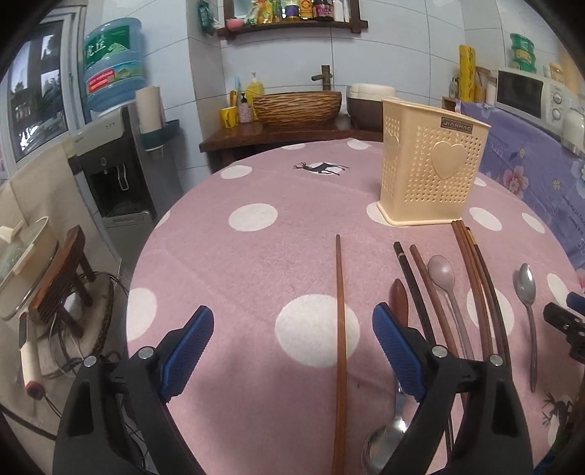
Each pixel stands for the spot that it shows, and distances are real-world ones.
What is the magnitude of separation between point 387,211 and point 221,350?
0.26 m

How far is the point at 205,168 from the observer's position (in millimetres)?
895

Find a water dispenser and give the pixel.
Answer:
(110,146)

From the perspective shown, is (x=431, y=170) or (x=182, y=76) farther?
(x=182, y=76)

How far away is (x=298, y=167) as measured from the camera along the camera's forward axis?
1.439 feet

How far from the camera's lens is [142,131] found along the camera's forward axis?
569 millimetres

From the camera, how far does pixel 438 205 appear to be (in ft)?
0.82

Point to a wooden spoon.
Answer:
(399, 298)

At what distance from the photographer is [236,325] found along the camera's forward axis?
0.18 m

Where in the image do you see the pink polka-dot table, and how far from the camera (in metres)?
(256,263), 0.236 metres

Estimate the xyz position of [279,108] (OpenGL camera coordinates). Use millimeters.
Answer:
(-50, 507, -720)

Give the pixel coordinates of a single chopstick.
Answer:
[341,329]

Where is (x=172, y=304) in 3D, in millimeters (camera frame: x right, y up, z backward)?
(-121, -60, -197)

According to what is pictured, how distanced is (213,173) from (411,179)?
0.87 m

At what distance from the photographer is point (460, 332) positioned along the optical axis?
147 mm

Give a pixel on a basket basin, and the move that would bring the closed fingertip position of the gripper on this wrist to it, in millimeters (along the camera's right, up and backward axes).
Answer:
(298,106), offset (20, 538, -573)

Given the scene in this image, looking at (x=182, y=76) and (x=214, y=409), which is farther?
(x=182, y=76)

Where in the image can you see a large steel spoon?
(527, 292)

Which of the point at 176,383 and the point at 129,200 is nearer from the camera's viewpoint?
the point at 176,383

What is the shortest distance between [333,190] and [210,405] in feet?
1.08

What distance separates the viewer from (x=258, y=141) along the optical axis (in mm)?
761

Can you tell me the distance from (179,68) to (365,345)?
102.4 centimetres

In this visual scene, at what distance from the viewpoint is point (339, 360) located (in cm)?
14.8
